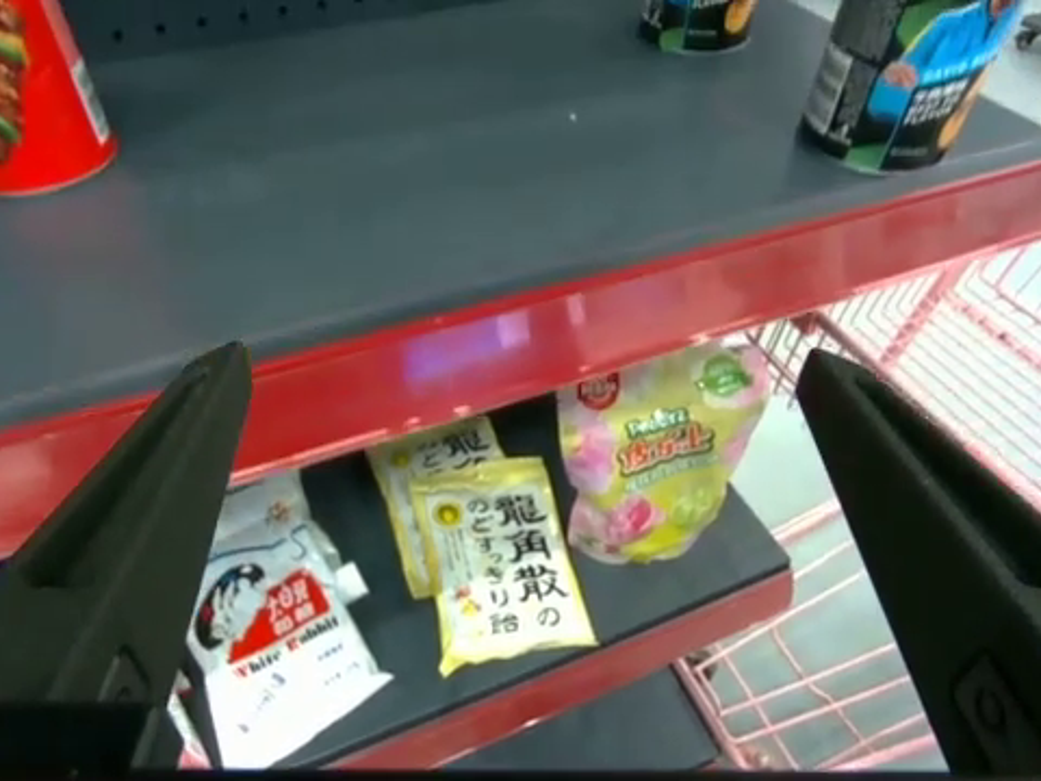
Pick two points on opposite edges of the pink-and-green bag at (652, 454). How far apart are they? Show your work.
Physical size: about 15.6 cm
Edges: (562, 462), (746, 446)
Apparent size = sqrt((746 - 562)^2 + (462 - 446)^2) = 185 px
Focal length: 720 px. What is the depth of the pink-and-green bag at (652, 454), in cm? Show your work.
Depth = focal length * physical size / apparent size = 720 * 15.6 / 185 = 60.7 cm
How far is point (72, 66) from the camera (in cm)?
30.5
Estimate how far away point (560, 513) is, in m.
0.671
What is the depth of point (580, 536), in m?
0.641
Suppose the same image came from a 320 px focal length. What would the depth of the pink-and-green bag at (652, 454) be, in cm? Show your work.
Depth = focal length * physical size / apparent size = 320 * 15.6 / 185 = 27.0 cm
